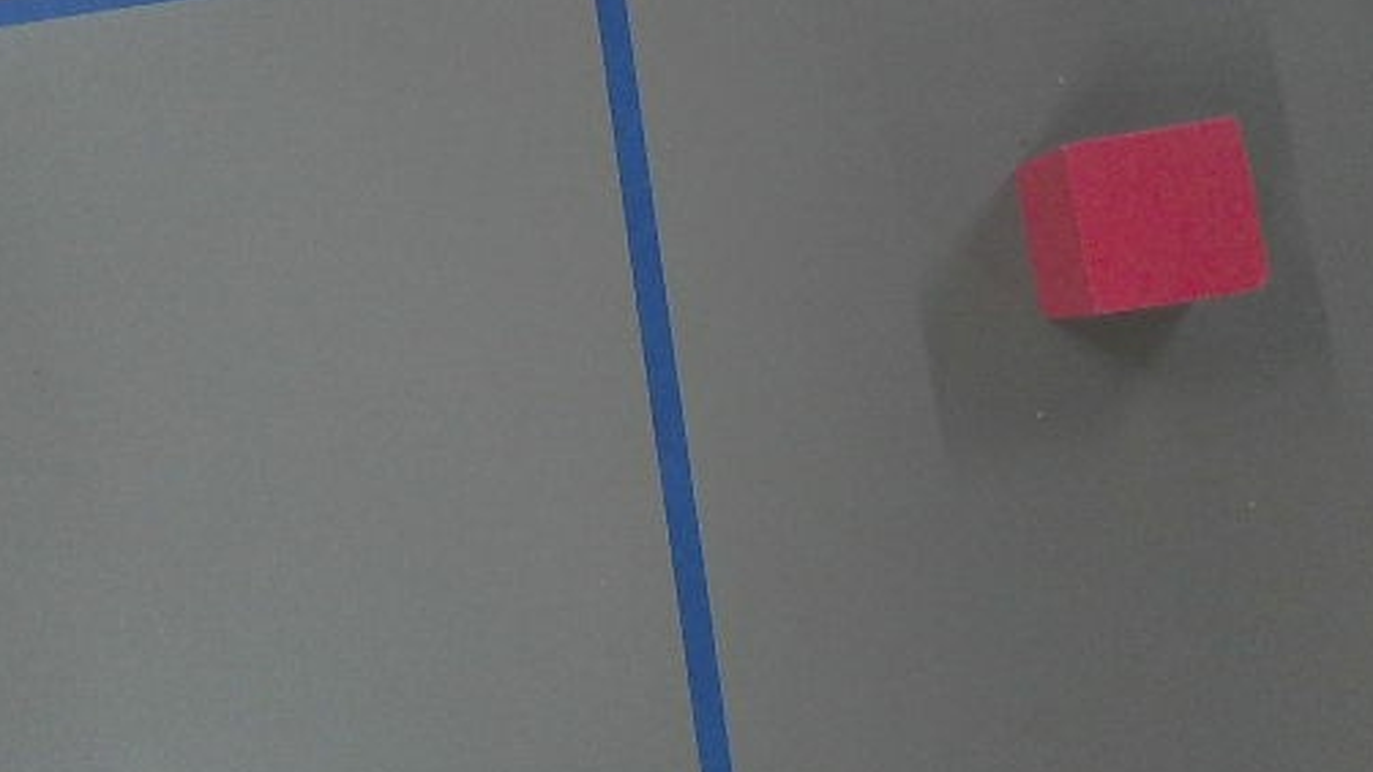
the red block at <1145, 216> aperture needed: 2.7 inches
the red block at <1145, 216> depth from viewpoint: 13.9 inches
